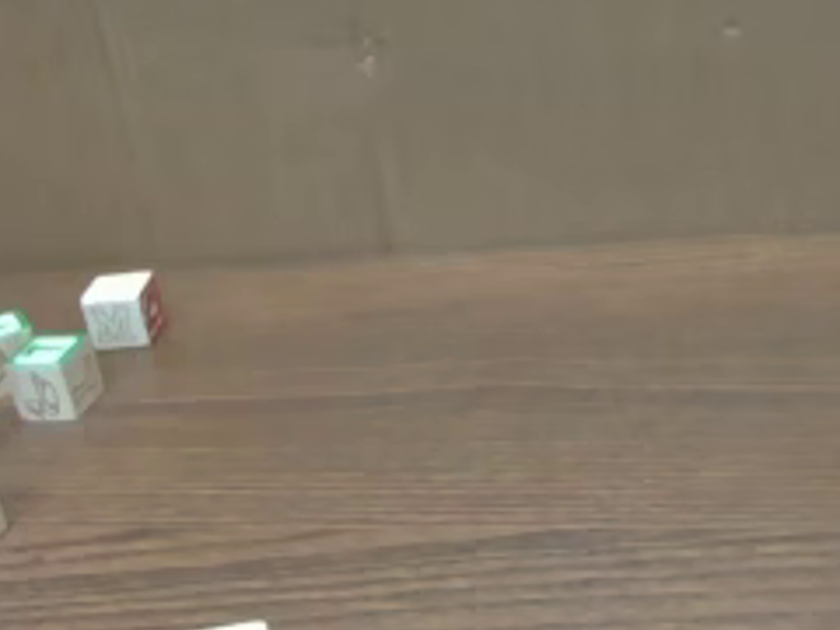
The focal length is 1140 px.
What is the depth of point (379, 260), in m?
0.651
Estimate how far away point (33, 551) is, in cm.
43.7
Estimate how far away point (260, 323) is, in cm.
59.3
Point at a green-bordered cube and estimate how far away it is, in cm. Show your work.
Location: (50, 372)
Edges: (12, 378), (99, 378)
Span in the image = 99 - 12 = 87 px
True span ~ 3.9 cm
Depth = focal length * true span / span in the image = 1140 * 3.9 / 87 = 51.1 cm
